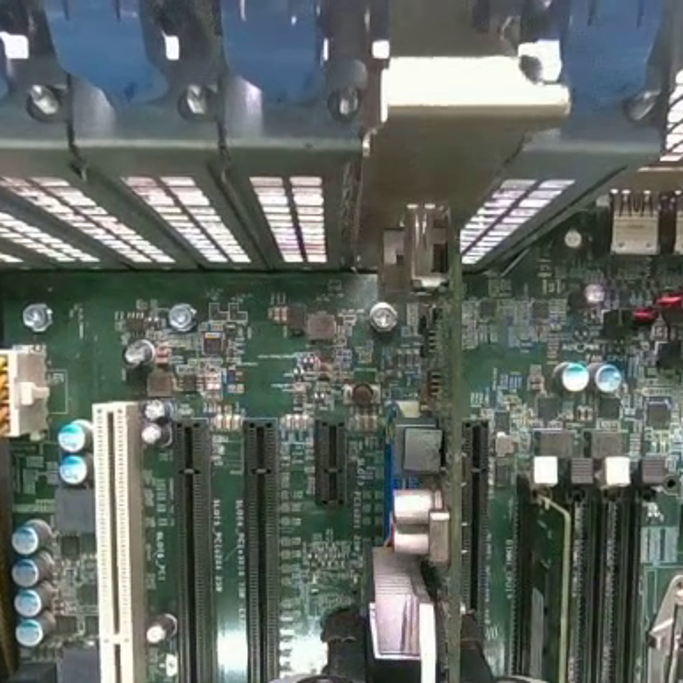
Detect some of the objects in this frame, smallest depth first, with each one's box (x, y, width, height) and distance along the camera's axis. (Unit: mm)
- silver capacitor: [140, 421, 33, 27], 193 mm
- silver capacitor: [124, 340, 33, 28], 194 mm
- silver capacitor: [145, 612, 34, 34], 199 mm
- black expansion slot: [462, 419, 28, 195], 200 mm
- black expansion slot: [313, 418, 34, 90], 201 mm

